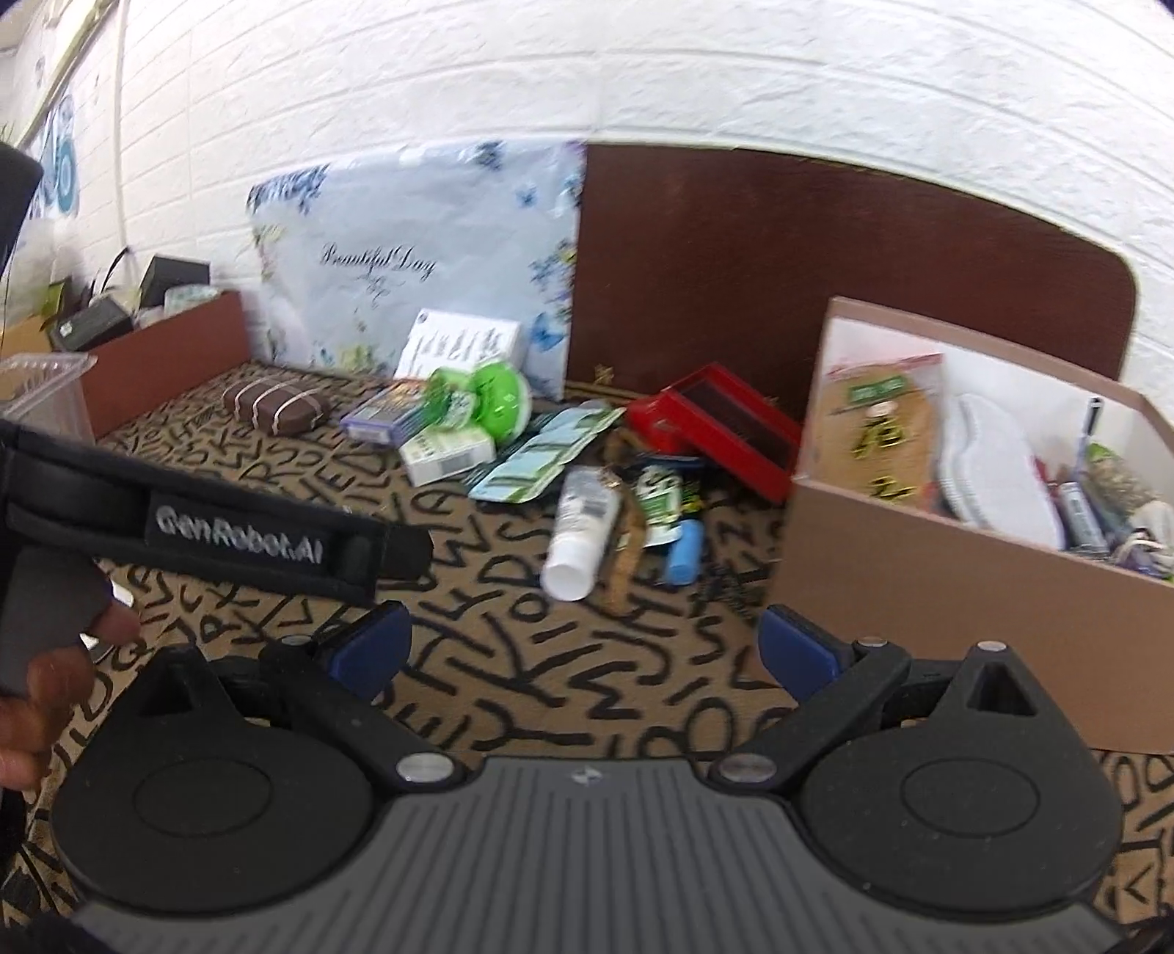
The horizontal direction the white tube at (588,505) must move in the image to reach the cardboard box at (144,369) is left.
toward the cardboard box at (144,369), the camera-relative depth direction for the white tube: farther
